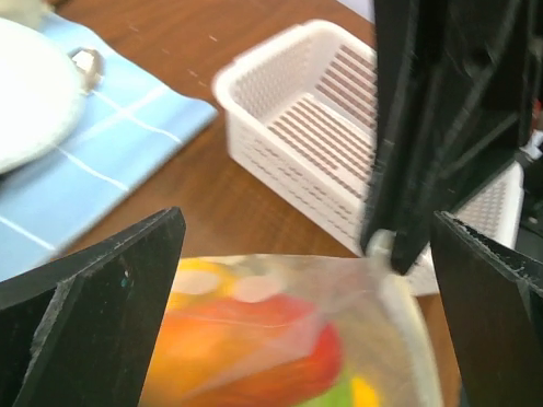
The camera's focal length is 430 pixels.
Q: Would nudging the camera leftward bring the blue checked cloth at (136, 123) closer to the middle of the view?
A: Yes.
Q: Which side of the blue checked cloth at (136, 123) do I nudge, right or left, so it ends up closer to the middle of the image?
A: Left.
